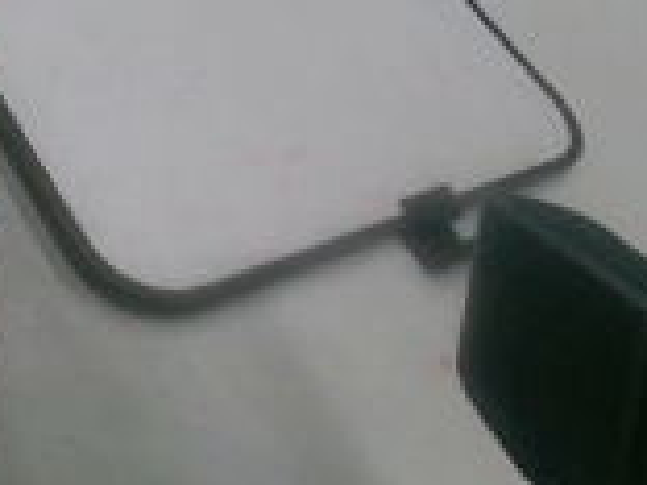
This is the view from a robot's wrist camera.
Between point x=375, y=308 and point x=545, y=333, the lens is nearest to point x=545, y=333.
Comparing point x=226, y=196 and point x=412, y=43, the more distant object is point x=412, y=43.
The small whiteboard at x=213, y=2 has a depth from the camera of 22.3 centimetres.
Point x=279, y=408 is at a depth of 17.0 centimetres.
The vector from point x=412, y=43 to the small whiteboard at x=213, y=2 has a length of 5.9 centimetres.
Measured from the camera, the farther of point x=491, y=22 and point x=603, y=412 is point x=491, y=22.
